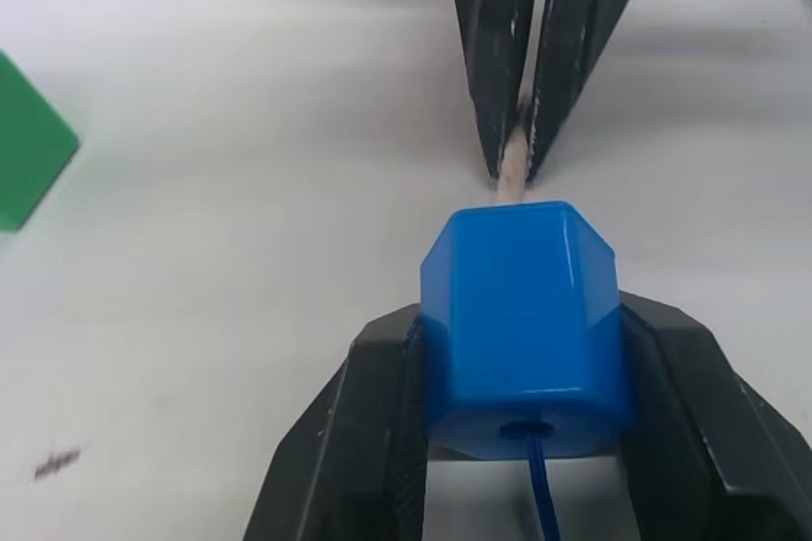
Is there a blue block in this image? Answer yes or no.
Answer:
Yes
